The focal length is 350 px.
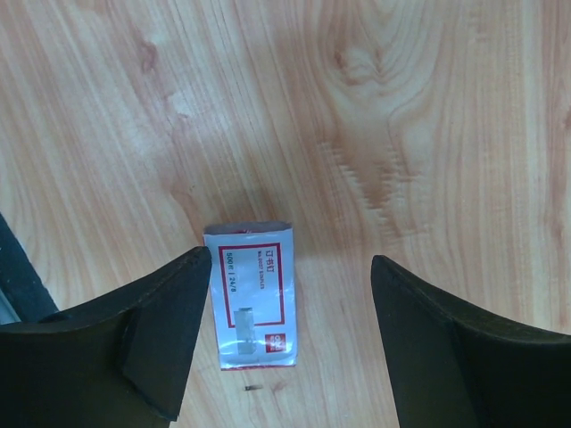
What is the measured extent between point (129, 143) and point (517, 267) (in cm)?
19.6

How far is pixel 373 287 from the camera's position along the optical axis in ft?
0.464

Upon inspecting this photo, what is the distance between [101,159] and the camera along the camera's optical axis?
149 mm

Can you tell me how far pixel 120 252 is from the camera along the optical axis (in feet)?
0.535

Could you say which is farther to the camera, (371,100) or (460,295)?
(460,295)

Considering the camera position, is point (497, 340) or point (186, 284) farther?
point (186, 284)

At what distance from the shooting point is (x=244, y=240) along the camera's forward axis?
149mm

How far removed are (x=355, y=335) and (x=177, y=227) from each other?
0.107 m

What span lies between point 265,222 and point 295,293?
0.134ft

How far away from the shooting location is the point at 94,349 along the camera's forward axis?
0.204 ft

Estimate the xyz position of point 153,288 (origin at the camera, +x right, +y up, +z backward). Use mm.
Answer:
(-39, -20, -97)

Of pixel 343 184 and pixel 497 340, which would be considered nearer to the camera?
pixel 497 340

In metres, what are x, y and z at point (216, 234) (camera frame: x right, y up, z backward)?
(-0.032, -0.008, -0.149)

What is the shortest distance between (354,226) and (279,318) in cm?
5.6

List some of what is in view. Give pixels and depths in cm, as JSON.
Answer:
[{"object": "desk", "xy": [428, 107], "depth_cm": 14.9}]

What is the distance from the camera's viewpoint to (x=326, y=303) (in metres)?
0.177

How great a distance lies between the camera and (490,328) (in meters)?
0.073

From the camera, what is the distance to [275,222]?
0.526 feet
